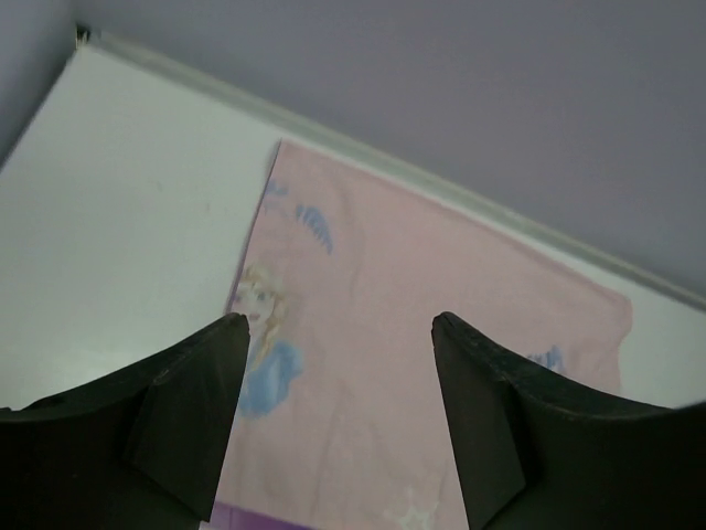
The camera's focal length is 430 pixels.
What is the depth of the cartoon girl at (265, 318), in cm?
43.3
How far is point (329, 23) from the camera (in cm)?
42.9
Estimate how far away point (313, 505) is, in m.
0.405
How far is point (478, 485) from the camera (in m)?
0.096
